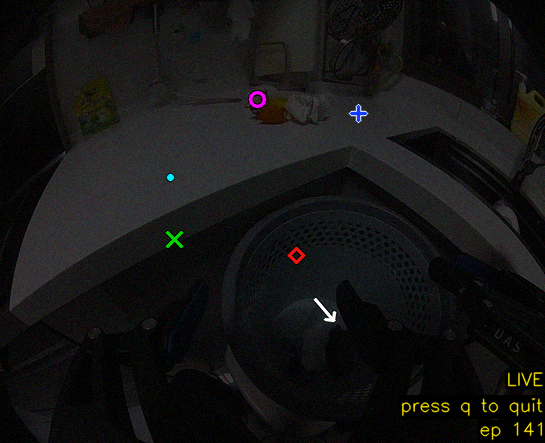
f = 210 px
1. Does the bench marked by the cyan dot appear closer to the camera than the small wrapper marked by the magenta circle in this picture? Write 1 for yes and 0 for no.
1
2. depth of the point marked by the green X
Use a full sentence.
The point marked by the green X appears at a camera distance of 17.6 centimeters.
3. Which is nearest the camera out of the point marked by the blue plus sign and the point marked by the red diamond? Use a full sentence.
Comparing the point marked by the blue plus sign and the point marked by the red diamond, the smaller distance from the camera belongs to the point marked by the red diamond.
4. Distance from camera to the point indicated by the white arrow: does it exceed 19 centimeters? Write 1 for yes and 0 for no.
1
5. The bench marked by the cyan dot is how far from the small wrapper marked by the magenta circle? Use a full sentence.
From the small wrapper marked by the magenta circle to the bench marked by the cyan dot it is 20.5 centimeters.
